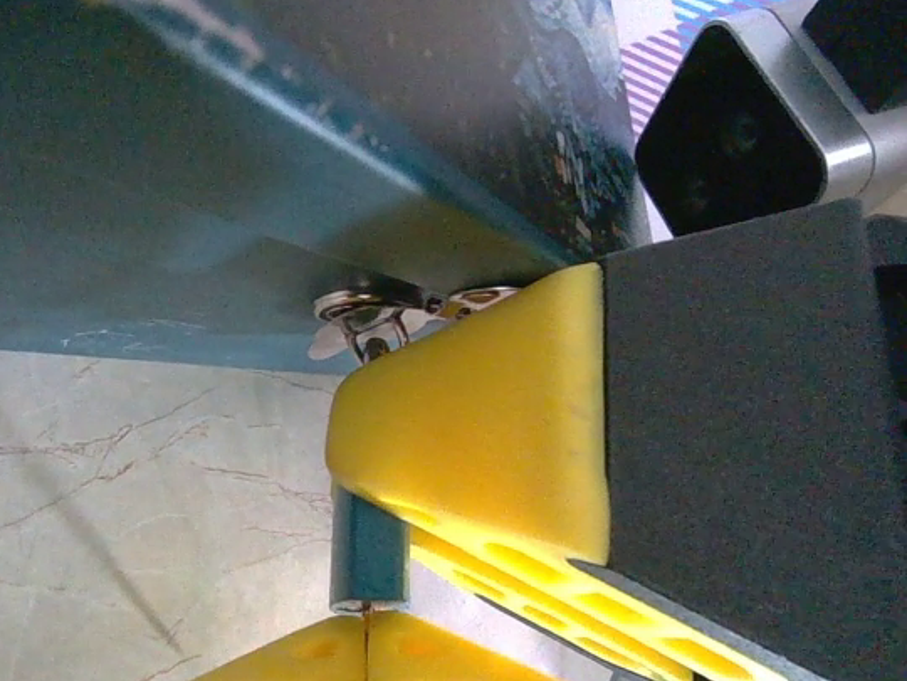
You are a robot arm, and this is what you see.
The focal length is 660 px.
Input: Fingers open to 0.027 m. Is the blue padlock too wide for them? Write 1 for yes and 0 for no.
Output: 0
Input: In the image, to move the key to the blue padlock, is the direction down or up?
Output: down
